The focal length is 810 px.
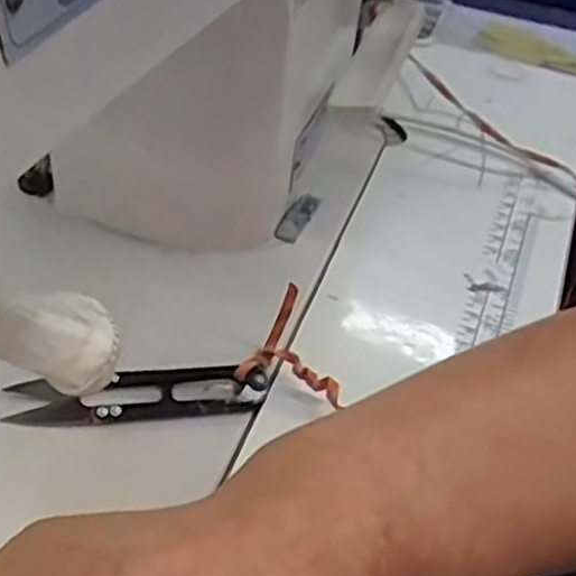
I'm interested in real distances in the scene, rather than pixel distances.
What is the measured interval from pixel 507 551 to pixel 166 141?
0.228m

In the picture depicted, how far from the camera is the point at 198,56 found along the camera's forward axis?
1.113 ft

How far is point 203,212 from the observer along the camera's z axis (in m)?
0.385

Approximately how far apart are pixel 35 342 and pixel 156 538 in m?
0.083

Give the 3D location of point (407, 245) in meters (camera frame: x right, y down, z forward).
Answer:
(0.059, -0.021, 0.409)

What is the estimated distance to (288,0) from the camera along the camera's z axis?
0.997 feet

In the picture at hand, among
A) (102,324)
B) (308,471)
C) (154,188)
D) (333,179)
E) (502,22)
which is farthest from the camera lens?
(502,22)

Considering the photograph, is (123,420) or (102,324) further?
(123,420)

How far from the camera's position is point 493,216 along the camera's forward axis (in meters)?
0.428

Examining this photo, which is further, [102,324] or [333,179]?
[333,179]

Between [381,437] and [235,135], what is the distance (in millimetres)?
165

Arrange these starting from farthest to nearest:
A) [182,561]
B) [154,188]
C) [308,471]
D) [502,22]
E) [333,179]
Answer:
[502,22] → [333,179] → [154,188] → [308,471] → [182,561]

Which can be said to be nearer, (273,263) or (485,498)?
(485,498)

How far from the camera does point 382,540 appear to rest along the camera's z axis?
23.4 centimetres

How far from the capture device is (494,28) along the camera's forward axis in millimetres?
581

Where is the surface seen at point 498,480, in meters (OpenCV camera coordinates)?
(0.064, 0.059, 0.249)

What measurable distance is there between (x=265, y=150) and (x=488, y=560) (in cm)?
20.2

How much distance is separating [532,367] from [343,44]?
9.19 inches

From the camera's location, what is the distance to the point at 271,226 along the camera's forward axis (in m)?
0.396

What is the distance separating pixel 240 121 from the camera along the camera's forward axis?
1.170 feet

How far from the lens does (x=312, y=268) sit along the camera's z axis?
0.392 meters

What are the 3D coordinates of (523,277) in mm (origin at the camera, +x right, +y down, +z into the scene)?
(113, -5, 397)

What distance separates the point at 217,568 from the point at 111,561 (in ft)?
0.096
